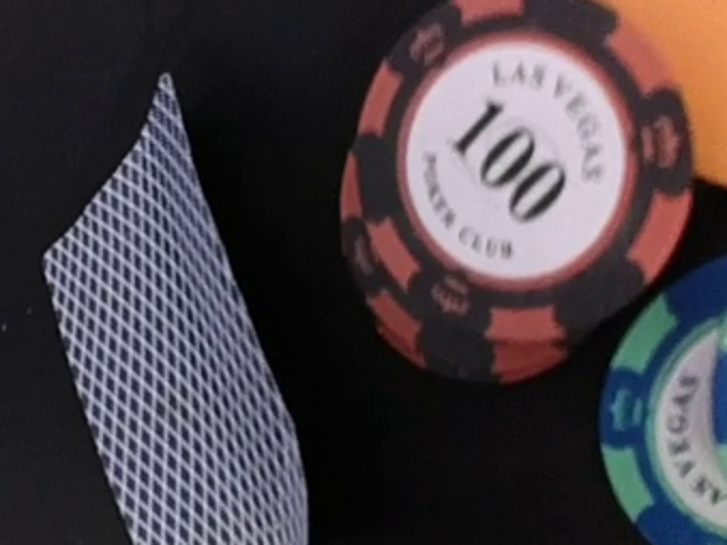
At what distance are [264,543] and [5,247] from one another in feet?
0.27

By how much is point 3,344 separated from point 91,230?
3.9 centimetres

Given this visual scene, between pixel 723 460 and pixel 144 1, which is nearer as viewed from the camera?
pixel 723 460

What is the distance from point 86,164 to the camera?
12.8cm

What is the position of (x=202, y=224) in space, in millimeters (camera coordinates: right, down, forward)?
(-25, -8, 113)

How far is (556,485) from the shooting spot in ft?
0.30

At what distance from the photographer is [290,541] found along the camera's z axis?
10.9 cm

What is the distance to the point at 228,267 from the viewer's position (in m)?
0.11

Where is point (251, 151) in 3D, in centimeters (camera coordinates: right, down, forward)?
(-1.7, -1.9, 11.0)

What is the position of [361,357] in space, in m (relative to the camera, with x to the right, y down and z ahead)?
(0.000, 0.012, 0.104)

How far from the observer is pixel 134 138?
12.2 cm

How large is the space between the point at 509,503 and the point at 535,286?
0.03 m

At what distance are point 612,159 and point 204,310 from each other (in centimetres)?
6.8

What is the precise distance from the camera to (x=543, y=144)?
0.249 ft

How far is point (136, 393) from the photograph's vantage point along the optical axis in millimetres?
122

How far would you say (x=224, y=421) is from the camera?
0.11 m

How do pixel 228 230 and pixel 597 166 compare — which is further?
pixel 228 230

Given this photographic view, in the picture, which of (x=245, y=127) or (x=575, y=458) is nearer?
(x=575, y=458)

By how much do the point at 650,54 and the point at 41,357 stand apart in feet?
0.41

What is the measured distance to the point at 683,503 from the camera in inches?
3.11
